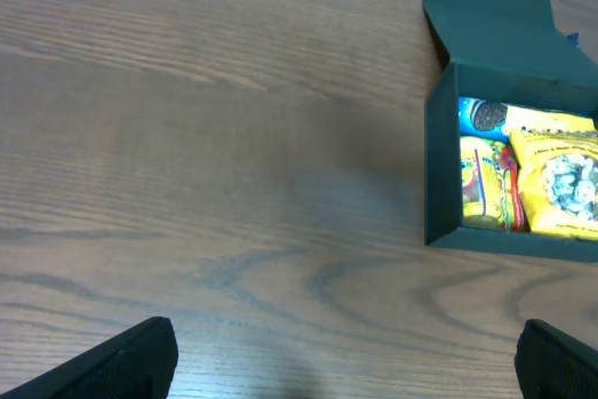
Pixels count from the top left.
Query: To centre the matte black square cardboard box located at (517, 64) in a zoomed-in view, which direction should the image itself be dragged, left or right?
Result: Left
Query: For the matte black square cardboard box located at (517, 64) to be deleted by the crop, which half of the frame should be trimmed off, left or right?
Result: Right
